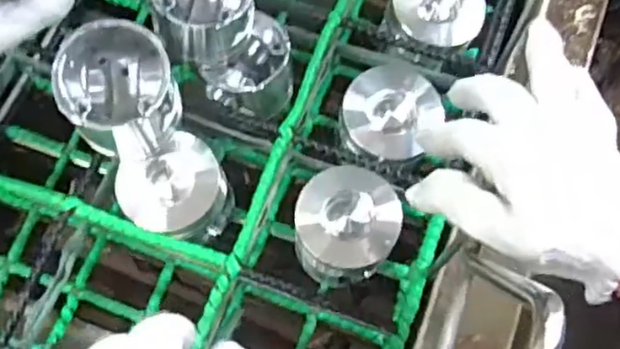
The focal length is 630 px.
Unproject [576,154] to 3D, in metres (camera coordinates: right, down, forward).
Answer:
(0.158, -0.012, 0.370)

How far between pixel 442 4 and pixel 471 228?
1.105 feet

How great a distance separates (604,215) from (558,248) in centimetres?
3.1

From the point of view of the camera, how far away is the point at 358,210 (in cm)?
57.2

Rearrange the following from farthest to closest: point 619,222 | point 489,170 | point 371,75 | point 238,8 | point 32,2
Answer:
1. point 371,75
2. point 238,8
3. point 32,2
4. point 489,170
5. point 619,222

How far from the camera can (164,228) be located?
0.589 meters

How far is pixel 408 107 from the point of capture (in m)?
0.605

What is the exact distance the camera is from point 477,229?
0.365 m

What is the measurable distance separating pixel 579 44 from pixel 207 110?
0.410 metres

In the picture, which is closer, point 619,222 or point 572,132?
point 619,222

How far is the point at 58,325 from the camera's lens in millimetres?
615

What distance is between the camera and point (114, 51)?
21.96 inches

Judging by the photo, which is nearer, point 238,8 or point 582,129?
point 582,129

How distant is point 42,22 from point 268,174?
225mm

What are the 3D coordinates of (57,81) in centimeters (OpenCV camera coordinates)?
(-20.2, -7.4, 50.1)

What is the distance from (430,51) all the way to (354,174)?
6.11 inches

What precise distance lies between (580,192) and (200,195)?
34.1 cm

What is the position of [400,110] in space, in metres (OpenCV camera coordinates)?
(0.087, -0.062, 0.605)

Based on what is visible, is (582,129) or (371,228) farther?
(371,228)

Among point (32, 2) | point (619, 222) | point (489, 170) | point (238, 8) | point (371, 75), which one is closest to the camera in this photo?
point (619, 222)

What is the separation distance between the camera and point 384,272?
633 millimetres

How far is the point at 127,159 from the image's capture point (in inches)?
22.67

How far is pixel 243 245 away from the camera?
1.805 feet
